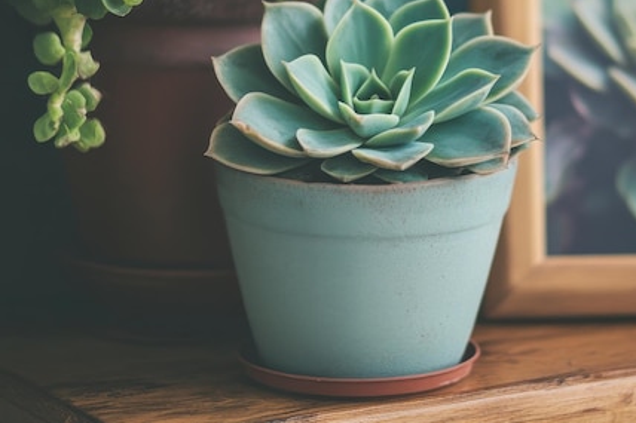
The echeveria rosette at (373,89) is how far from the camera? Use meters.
0.825 m.
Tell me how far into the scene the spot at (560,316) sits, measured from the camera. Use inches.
37.0 in.
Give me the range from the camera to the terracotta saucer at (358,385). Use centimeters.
81.6 cm.
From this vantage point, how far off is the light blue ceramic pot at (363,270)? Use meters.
0.805 m.
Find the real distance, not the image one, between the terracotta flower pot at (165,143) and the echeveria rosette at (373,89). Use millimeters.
101 mm.
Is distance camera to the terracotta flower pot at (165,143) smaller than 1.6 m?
Yep.
